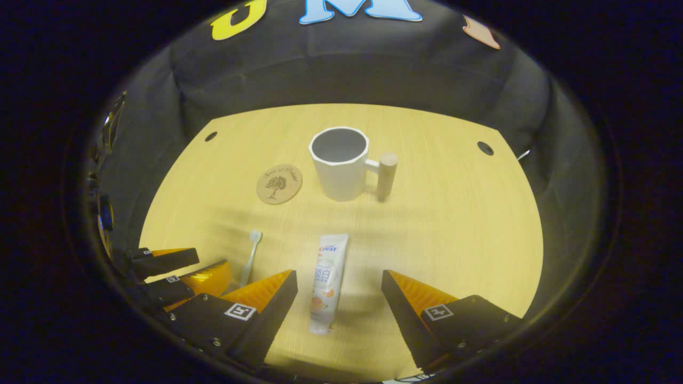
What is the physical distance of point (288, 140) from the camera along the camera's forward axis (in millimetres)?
355

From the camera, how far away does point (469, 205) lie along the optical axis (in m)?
0.244

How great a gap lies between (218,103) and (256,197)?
607mm

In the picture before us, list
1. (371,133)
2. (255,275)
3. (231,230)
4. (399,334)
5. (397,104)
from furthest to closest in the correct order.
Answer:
(397,104) → (371,133) → (231,230) → (255,275) → (399,334)

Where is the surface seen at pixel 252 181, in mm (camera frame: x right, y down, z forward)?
(-162, -59, 304)

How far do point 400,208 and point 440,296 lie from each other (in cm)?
18.4

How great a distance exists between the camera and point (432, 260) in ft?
0.696

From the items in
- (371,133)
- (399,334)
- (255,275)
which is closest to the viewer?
(399,334)

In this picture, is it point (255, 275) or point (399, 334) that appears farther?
point (255, 275)

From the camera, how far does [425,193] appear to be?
26.4 centimetres

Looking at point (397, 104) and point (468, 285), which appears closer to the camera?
point (468, 285)

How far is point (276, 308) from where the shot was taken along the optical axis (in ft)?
0.297

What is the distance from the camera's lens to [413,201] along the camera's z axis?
0.259 metres

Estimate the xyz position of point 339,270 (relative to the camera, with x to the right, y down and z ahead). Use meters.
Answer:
(0.002, 0.082, 0.196)

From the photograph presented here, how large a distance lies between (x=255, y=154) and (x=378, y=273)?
0.352m

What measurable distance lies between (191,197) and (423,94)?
69.0 cm

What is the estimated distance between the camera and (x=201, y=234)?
0.256m

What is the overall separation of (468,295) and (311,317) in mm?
226

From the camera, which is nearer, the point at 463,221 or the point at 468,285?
the point at 468,285

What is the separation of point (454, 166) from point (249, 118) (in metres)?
0.583

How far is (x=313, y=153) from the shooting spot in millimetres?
196

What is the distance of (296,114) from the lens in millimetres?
416

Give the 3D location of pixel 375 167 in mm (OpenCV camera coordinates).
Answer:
(45, -57, 202)
